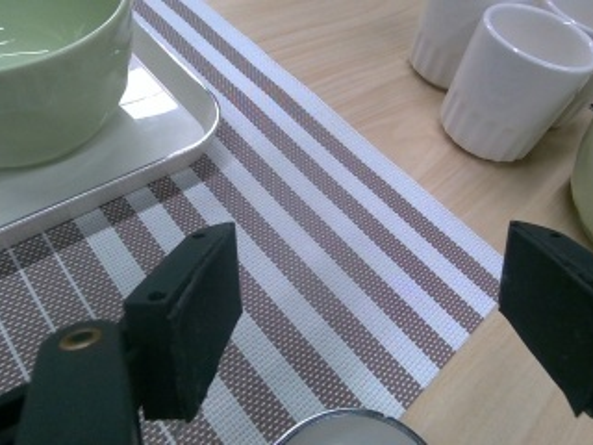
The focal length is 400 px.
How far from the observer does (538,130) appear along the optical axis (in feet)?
0.693

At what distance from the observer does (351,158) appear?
0.734 feet

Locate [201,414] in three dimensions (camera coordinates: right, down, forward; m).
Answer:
(-0.033, 0.067, 0.142)

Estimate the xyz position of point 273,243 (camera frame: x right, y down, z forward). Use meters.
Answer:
(-0.010, 0.010, 0.186)

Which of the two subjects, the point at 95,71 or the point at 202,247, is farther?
the point at 95,71

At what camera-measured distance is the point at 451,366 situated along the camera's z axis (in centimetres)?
16.0

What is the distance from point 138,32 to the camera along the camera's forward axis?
247 millimetres

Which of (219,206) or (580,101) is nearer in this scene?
(219,206)

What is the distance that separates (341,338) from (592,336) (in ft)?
0.346

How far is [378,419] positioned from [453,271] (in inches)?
3.47

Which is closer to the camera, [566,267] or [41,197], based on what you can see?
[566,267]

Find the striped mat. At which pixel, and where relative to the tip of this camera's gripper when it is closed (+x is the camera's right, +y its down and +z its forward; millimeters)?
(310,230), offset (-13, -3, 80)

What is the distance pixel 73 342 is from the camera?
6.6 centimetres

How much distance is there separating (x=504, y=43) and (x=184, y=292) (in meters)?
0.192

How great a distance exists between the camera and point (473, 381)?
0.157 meters

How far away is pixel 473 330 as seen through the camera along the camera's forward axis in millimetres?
170

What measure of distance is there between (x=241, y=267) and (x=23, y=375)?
0.083 m

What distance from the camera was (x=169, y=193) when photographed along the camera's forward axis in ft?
0.645
